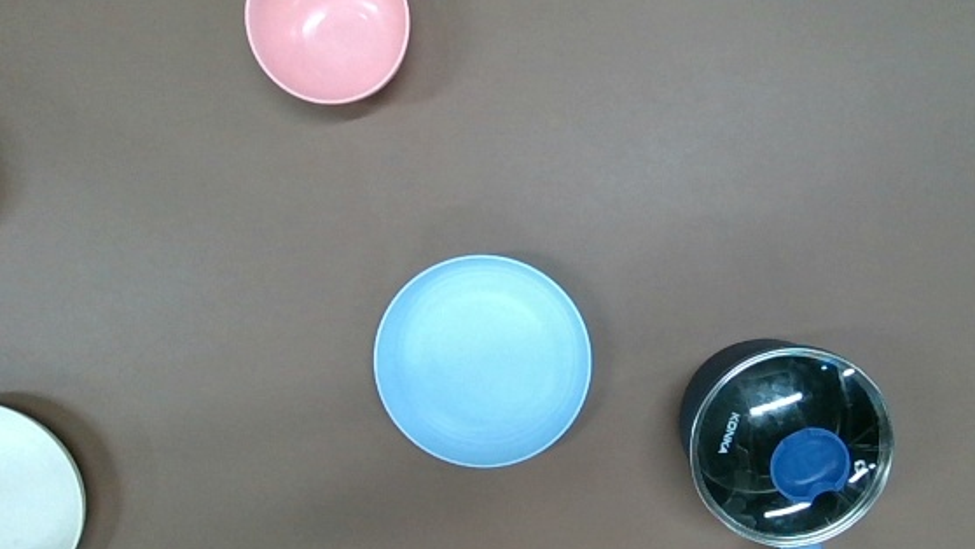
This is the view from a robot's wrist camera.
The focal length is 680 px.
width of the blue plate at (483,361)?
(a) 0.120 m
(b) 0.199 m
-> b
What distance is the blue plate at (483,361) from the camera at?
(a) 0.316 m
(b) 0.639 m
(c) 1.293 m
(d) 0.156 m
-> b
